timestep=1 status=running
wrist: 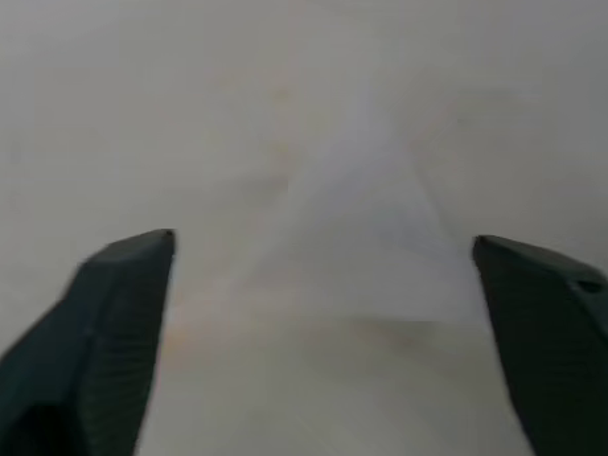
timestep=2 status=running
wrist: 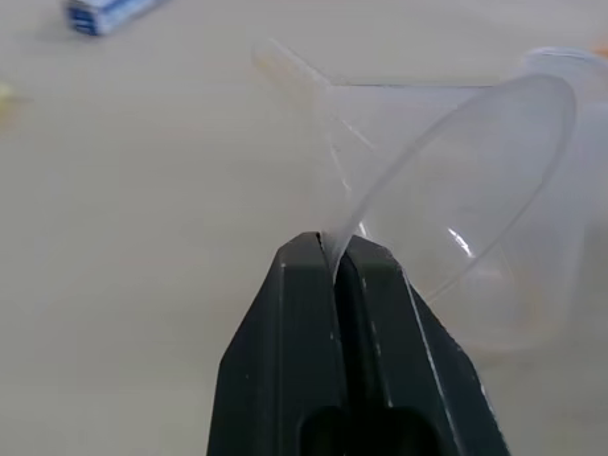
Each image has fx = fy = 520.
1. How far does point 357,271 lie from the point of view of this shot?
~7.6 cm
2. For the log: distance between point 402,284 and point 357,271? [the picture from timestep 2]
~0.7 cm
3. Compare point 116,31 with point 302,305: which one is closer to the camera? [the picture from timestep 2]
point 302,305
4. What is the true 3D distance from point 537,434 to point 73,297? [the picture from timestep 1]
~6.8 cm
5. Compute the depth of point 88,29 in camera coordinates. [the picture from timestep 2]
~49.9 cm
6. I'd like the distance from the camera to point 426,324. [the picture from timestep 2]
~6.8 cm
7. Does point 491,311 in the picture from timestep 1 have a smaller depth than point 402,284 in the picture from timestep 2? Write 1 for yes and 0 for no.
0
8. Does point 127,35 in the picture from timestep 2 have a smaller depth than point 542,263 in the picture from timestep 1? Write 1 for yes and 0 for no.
0
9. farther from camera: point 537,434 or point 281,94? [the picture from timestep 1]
point 281,94
